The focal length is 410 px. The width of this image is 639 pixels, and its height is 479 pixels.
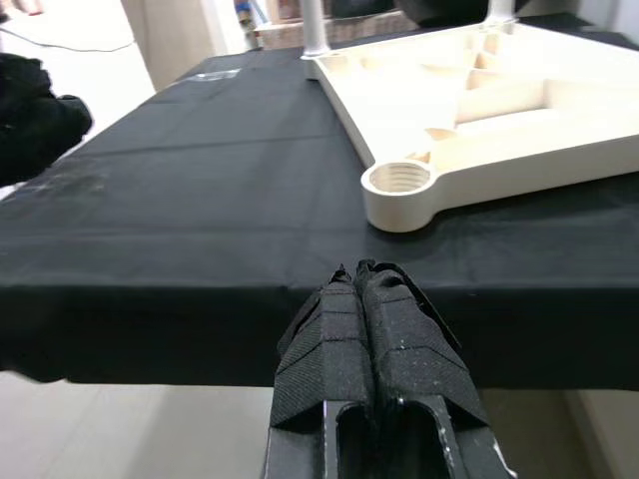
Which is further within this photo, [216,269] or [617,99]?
[617,99]

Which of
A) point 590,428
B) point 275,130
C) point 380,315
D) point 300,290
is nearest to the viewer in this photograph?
point 380,315

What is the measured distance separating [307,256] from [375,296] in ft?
0.692

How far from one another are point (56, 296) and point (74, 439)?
883mm

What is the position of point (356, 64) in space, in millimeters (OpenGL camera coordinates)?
(58, 258, -614)

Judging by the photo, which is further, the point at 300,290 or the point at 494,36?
the point at 494,36

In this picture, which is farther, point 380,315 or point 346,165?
point 346,165

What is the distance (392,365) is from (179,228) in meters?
0.316

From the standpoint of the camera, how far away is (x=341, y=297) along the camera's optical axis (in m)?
0.080

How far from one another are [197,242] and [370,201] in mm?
143

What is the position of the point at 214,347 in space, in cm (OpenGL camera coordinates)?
(-7.5, -8.2, -29.0)

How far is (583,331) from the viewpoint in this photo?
237 millimetres

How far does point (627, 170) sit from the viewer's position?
30.8 centimetres

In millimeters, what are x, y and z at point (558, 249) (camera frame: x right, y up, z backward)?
(155, -10, -260)

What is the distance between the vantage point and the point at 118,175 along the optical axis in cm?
46.4

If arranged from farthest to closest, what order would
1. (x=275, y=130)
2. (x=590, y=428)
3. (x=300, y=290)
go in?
(x=590, y=428), (x=275, y=130), (x=300, y=290)

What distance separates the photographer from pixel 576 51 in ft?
1.660

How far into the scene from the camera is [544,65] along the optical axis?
0.486 meters

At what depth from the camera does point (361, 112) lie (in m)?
0.439

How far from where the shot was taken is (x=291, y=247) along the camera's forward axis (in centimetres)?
30.1

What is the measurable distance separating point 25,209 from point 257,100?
0.352m

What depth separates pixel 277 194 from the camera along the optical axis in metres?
0.373

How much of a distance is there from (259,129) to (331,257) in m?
0.295
